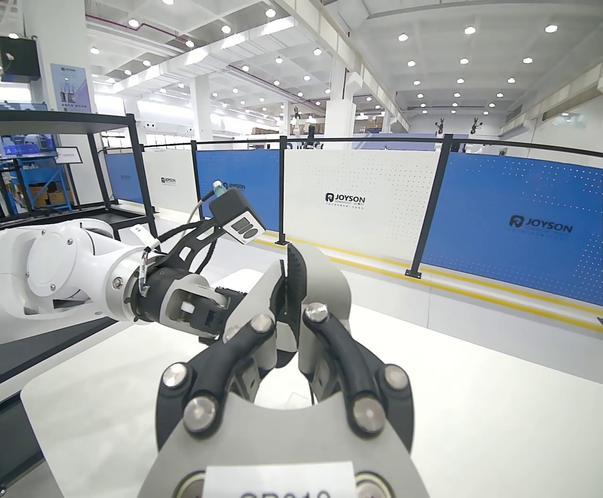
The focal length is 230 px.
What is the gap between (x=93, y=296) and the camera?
21.2 cm

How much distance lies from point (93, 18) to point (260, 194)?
4.192 metres

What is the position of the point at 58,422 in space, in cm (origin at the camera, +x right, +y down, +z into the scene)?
(-34.4, 25.1, 30.8)

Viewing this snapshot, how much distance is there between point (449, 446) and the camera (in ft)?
1.023

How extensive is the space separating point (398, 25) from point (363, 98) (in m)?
2.138

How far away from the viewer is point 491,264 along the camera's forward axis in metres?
1.654

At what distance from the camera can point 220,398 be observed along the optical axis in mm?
61

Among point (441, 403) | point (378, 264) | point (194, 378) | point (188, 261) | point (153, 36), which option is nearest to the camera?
point (194, 378)

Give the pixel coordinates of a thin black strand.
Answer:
(313, 398)

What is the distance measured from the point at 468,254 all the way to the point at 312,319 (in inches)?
82.23

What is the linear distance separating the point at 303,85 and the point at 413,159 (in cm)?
539.8

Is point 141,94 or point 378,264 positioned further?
point 141,94

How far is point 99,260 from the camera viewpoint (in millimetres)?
215

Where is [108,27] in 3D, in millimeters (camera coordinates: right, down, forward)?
(-3039, -3693, 3332)

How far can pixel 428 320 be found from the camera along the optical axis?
4.992 ft

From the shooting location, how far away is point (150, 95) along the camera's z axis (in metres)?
5.054

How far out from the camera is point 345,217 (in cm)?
204.0
